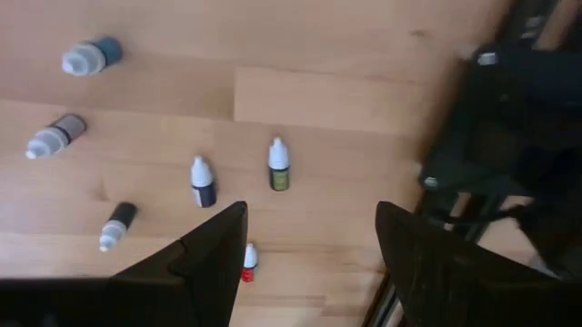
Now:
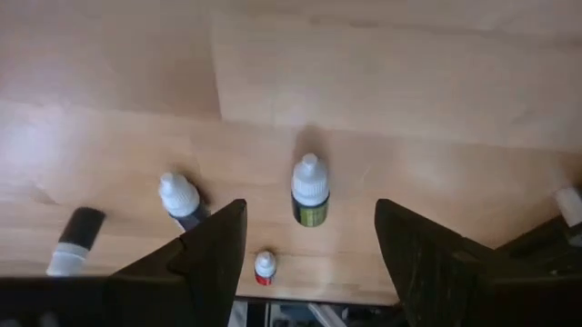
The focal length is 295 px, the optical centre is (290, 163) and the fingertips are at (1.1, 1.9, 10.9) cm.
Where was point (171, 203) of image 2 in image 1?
[197, 175]
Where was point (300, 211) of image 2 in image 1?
[273, 176]
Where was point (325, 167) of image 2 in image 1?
[285, 146]
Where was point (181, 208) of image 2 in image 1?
[202, 180]
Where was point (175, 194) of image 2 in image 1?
[200, 169]
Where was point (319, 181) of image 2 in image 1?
[283, 151]
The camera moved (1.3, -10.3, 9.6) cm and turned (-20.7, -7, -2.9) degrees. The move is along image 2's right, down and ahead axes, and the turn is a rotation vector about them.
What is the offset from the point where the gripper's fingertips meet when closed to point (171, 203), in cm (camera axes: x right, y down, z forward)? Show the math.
Same point in image 1: (197, 175)
Lens distortion: small
Corrected for the turn = (197, 175) rotated by (20.7, 7, 2.9) degrees = (234, 62)
Disparity in y = 62 - 203 = -141 px
Pixels from centre = 62 - 163 = -101 px
Depth = (focal length * move down - pixels from centre * move ahead) / disparity = (295 * (-10.3) - (-101) * 9.6) / (-141) = (-3038.5 - (-969.6)) / (-141) = -2068.9 / (-141) = 14.7 cm
Right of the camera = (x - centre x) * depth / focal length = (171 - 290) * 14.7 / 295 = -5.9 cm
Down from the camera = (y - centre y) * depth / focal length = (203 - 163) * 14.7 / 295 = 2.0 cm
From the fingertips = (right, down, depth) - fingertips = (-5.9, 2.0, 14.7) - (1.1, 1.9, 10.9) = (-7.0, 0.1, 3.8) cm
Between the fingers? no
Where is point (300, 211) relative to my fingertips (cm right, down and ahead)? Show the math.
Same point in image 1: (273, 176)
Lens distortion: small
Corrected for the turn = (273, 176) rotated by (20.7, 7, 2.9) degrees = (312, 66)
Disparity in y = 66 - 211 = -145 px
Pixels from centre = 66 - 163 = -97 px
Depth = (focal length * move down - pixels from centre * move ahead) / disparity = (295 * (-10.3) - (-97) * 9.6) / (-145) = (-3038.5 - (-931.2)) / (-145) = -2107.3 / (-145) = 14.5 cm
Right of the camera = (x - centre x) * depth / focal length = (300 - 290) * 14.5 / 295 = 0.5 cm
Down from the camera = (y - centre y) * depth / focal length = (211 - 163) * 14.5 / 295 = 2.4 cm
From the fingertips = (right, down, depth) - fingertips = (0.5, 2.4, 14.5) - (1.1, 1.9, 10.9) = (-0.6, 0.5, 3.6) cm
Between the fingers? no
